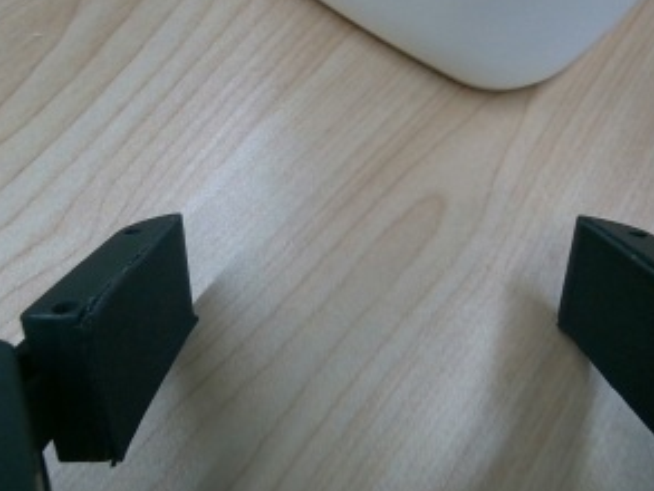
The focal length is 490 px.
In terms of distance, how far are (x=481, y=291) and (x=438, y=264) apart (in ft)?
0.035

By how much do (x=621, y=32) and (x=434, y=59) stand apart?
0.189 feet

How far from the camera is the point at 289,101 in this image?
12.7 centimetres

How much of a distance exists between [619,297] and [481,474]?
4.0 cm

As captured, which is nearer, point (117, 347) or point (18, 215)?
point (117, 347)

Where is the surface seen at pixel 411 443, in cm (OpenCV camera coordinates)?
(1.6, 3.7, 9.1)

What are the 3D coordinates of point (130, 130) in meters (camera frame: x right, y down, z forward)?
(-0.050, -0.029, 0.124)

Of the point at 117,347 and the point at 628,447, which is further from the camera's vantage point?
the point at 628,447

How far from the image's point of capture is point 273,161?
0.119 m

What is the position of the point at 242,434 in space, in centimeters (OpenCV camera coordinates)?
(-1.6, 3.6, 9.3)

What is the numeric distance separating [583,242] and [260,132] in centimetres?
7.8

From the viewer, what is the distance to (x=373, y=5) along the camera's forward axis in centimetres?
13.2

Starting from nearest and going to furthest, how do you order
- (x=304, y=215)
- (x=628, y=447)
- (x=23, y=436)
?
(x=23, y=436), (x=628, y=447), (x=304, y=215)

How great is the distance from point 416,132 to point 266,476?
0.085 metres

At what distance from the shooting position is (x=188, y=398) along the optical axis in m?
0.096

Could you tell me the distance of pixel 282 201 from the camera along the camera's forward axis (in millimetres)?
114

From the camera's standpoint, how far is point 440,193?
0.375ft

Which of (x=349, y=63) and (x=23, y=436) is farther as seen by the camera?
(x=349, y=63)

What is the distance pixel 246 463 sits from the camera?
90 millimetres

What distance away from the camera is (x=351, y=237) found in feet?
0.359

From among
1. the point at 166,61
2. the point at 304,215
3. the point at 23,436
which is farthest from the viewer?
the point at 166,61

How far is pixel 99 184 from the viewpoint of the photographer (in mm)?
117

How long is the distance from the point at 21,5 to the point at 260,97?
0.273 feet
